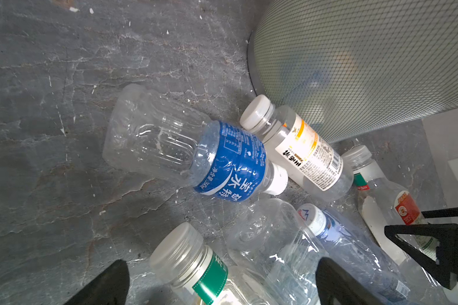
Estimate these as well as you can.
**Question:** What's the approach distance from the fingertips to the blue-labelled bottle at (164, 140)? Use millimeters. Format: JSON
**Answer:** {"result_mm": 65}

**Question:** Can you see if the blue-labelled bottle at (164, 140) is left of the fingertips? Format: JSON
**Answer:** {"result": true}

